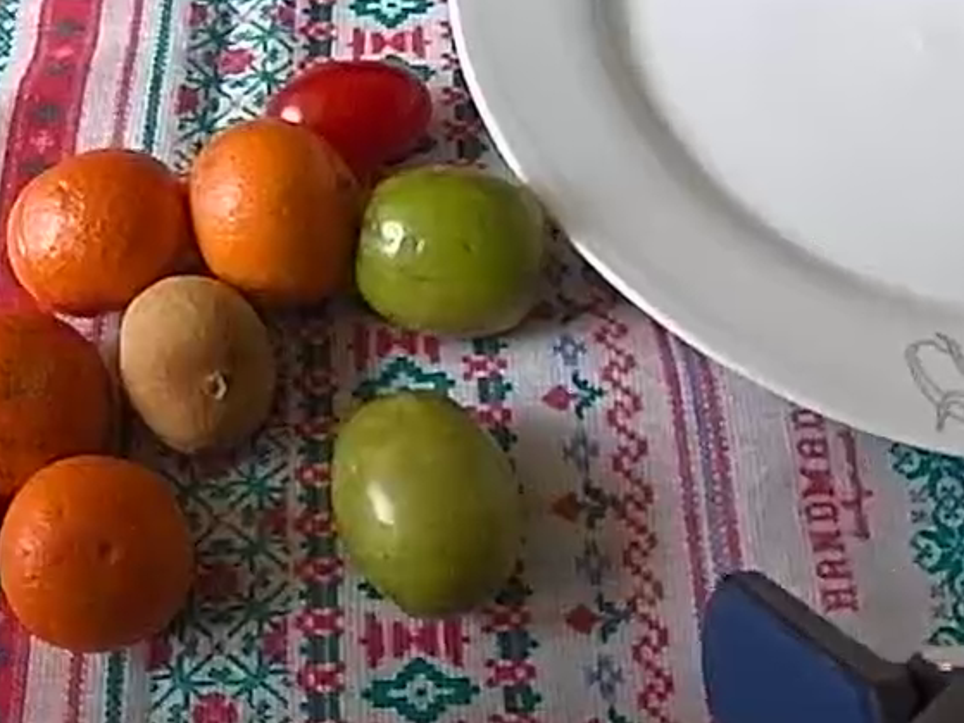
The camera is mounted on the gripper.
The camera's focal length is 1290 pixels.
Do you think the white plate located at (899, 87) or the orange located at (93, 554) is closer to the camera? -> The orange
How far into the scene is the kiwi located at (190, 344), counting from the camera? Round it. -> 20 cm
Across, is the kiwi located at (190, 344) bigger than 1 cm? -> Yes
